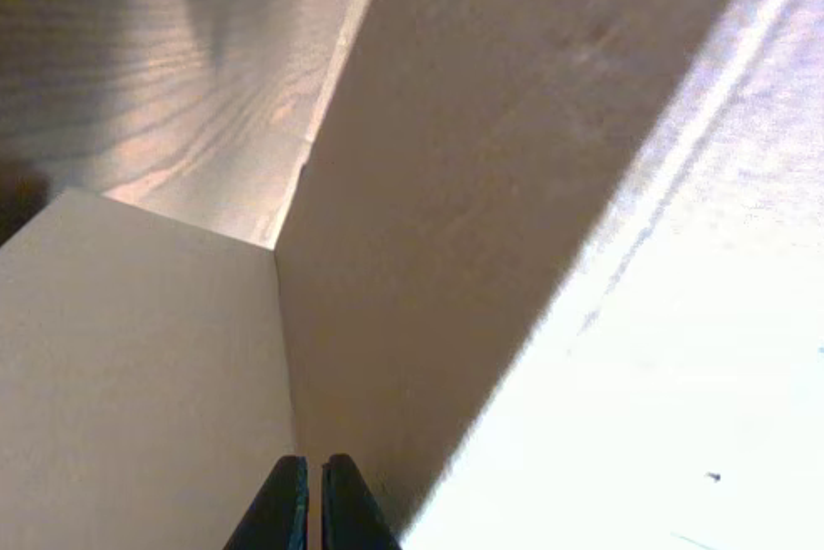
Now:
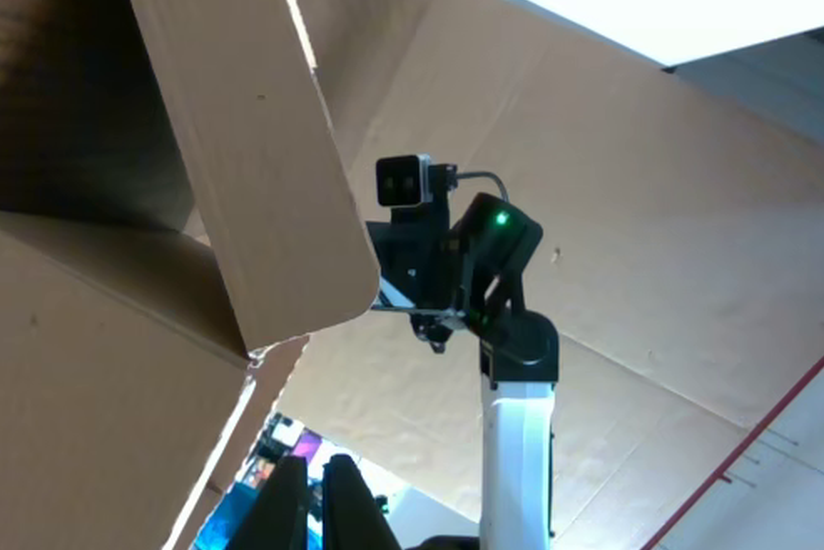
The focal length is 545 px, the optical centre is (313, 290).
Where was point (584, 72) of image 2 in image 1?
out of view
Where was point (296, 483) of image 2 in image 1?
on the gripper
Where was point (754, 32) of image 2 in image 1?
out of view
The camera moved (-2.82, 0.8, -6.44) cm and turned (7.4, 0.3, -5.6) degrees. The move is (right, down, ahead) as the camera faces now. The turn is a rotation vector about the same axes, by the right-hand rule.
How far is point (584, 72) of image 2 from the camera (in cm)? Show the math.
Same point in image 1: out of view, so can't triangulate
Depth by eye ≈ 79.7 cm
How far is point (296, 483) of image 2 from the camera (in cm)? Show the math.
Same point in image 1: it moves with the camera, so can't triangulate
Depth by eye ≈ 8.0 cm
